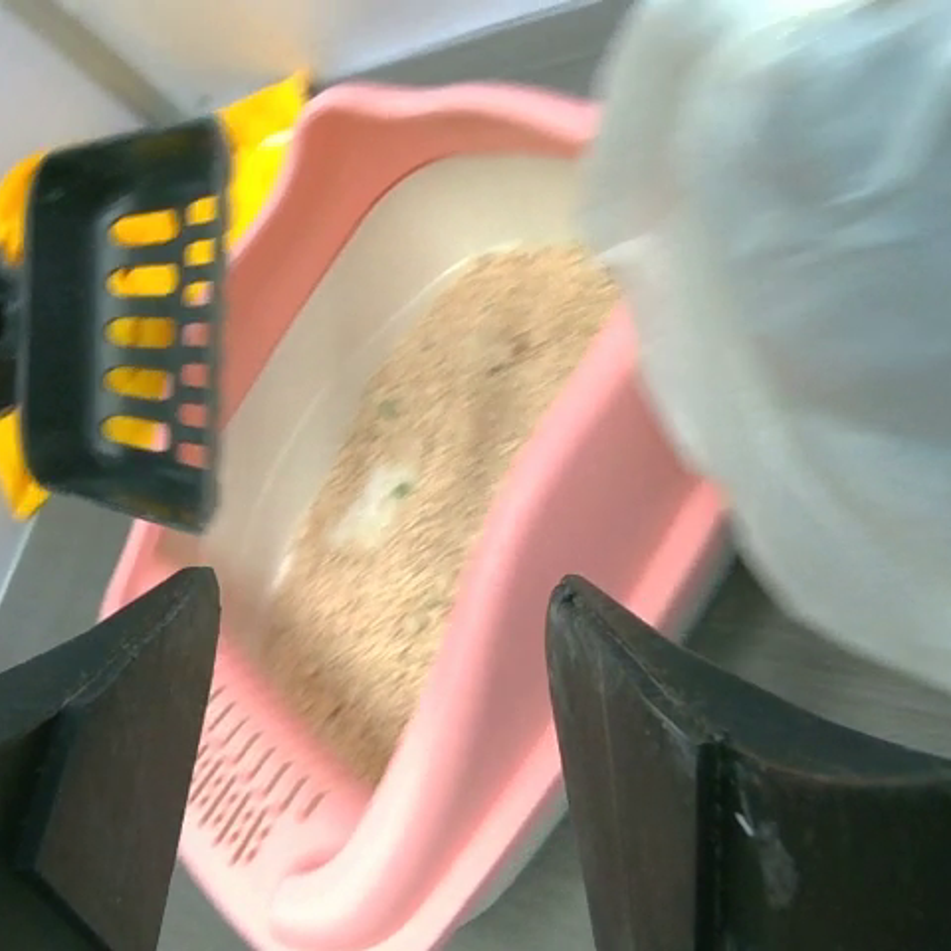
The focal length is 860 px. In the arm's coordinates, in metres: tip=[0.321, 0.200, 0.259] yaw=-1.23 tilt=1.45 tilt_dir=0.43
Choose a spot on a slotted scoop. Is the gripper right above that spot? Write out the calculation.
Slotted scoop: pixel (127, 216)
Spot straight below the gripper: (758, 799)
Gap right in the image ≈ -0.087 m
Gap up in the image ≈ 0.142 m
Image right, in the arm's axes = (cos(yaw), sin(yaw)) = (cos(-1.23), sin(-1.23)) = (0.334, -0.942)
Image up, in the arm's axes = (-sin(yaw), cos(yaw)) = (0.942, 0.334)
Move = gap right * image right + gap up * image up = -0.087 * (0.334, -0.942) + 0.142 * (0.942, 0.334) = (0.105, 0.129) m
Goal = tip + move = (0.321, 0.200) + (0.105, 0.129) = (0.426, 0.329) m
Distance to move = sqrt(0.105^2 + 0.129^2) = 0.166 m
Lined up (within 0.02 m)? 0.166 >= 0.02, so no
